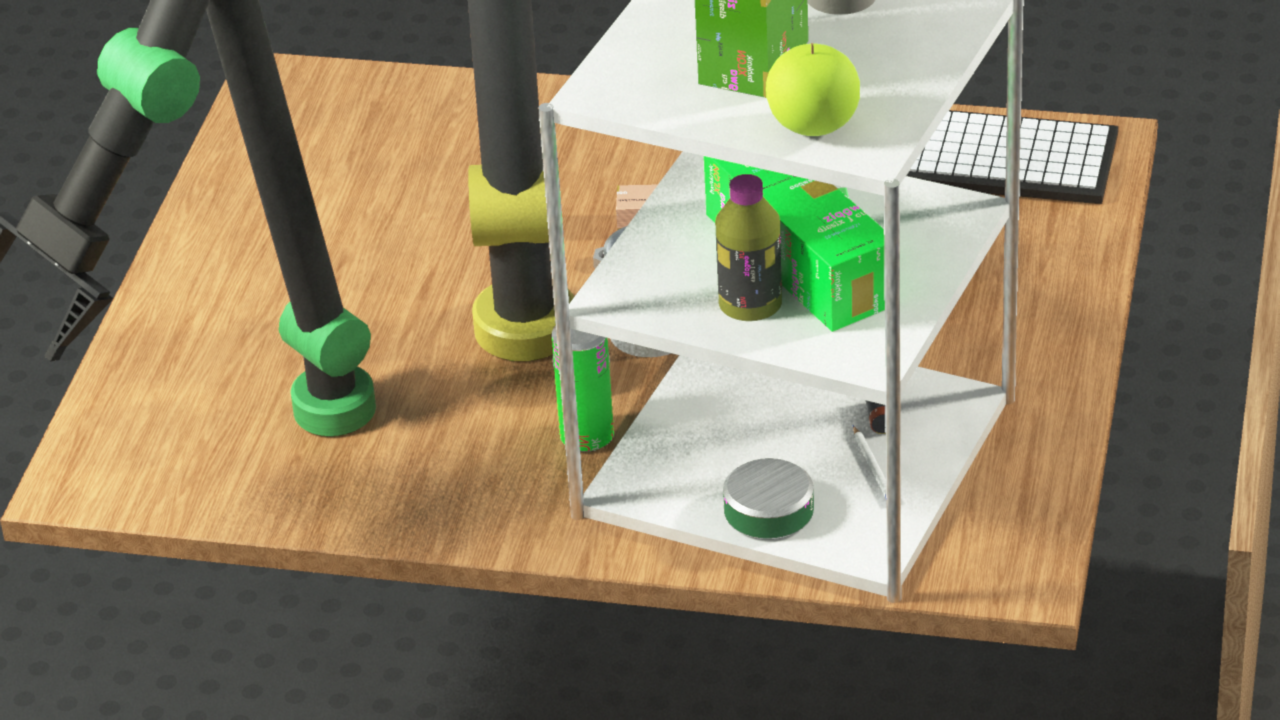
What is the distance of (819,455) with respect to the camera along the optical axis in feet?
11.47

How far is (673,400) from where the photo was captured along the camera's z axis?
3573 mm

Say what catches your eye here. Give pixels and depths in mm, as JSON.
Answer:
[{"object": "can", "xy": [768, 498], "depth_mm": 3397}, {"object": "box", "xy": [815, 242], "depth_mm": 3258}]

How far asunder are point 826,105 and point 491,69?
20.28 inches

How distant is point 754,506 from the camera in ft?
11.12

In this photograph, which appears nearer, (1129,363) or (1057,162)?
(1057,162)

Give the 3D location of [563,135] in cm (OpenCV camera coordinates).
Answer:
(-8.3, -24.5, 396.3)

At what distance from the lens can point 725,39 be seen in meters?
3.15

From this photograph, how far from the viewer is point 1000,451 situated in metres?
3.51

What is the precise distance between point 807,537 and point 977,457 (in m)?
0.21

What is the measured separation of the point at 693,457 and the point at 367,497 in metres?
0.32

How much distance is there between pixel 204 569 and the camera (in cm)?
443.9

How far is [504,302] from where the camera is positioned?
3641 millimetres

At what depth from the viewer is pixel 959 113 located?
393.0cm

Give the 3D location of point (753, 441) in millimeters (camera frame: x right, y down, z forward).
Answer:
(110, 79, 3518)

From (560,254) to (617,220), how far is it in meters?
0.53

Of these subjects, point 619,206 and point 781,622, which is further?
point 781,622

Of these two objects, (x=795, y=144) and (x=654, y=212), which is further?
(x=654, y=212)
